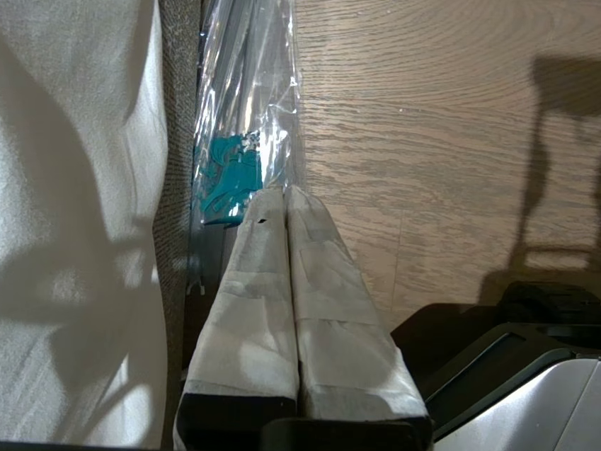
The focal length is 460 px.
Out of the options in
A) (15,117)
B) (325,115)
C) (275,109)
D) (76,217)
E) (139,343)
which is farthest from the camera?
(325,115)

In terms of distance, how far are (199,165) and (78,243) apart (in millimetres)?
343

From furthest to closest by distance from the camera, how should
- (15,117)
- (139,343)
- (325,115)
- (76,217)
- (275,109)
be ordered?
(325,115) > (275,109) > (139,343) > (76,217) > (15,117)

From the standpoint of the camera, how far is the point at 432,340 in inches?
24.98

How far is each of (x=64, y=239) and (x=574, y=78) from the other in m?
0.640

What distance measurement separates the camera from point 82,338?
169 millimetres

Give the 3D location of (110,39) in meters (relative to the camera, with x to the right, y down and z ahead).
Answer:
(-0.075, -0.074, 0.177)

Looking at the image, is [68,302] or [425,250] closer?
[68,302]

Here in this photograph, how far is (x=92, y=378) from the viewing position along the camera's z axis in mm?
188

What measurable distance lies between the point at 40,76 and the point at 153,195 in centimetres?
9.5

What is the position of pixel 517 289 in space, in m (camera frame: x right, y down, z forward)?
(0.266, 0.079, 0.626)

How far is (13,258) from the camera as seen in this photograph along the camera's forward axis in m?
0.118

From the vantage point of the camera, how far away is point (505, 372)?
1.346ft

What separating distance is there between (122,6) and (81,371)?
0.149 metres

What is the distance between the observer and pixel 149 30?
0.224 metres

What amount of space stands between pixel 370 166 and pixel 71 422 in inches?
18.60

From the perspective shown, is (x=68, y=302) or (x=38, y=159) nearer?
(x=38, y=159)

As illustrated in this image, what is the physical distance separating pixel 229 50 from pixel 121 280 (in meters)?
0.377

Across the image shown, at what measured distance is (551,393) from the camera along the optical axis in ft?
1.276

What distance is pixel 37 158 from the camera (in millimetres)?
126

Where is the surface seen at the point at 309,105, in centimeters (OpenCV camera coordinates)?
(0.9, -14.5, 57.2)

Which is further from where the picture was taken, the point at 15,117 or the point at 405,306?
the point at 405,306

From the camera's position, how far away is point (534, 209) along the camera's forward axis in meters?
0.625
